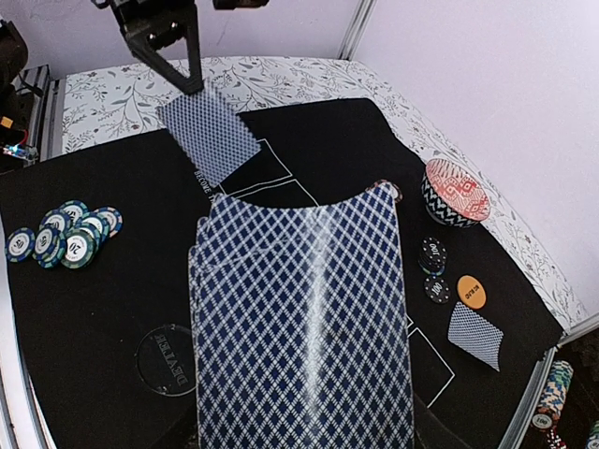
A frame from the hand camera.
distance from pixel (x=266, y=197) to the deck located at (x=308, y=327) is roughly 11.9 inches
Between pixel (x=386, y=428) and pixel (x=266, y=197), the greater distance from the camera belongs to pixel (x=266, y=197).
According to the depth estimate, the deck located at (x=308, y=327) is 2.8 inches from the camera.
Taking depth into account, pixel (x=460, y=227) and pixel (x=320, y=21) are 23.5 inches apart.
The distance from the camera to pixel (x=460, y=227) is 17.3 inches.
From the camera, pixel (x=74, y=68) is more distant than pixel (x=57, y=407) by 11.7 inches.
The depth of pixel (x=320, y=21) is 27.0 inches.
